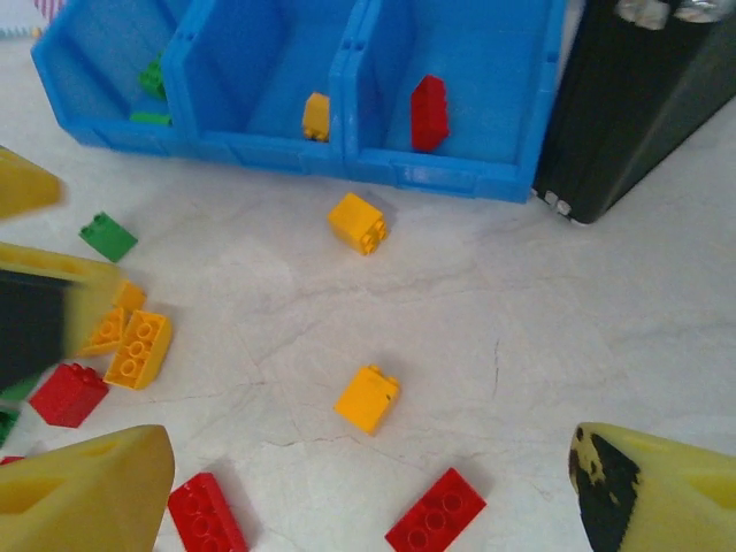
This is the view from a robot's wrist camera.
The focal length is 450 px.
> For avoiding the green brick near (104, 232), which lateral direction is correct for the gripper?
right
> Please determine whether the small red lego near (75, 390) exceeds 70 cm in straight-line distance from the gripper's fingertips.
no
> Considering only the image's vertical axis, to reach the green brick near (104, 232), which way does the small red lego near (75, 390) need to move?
up
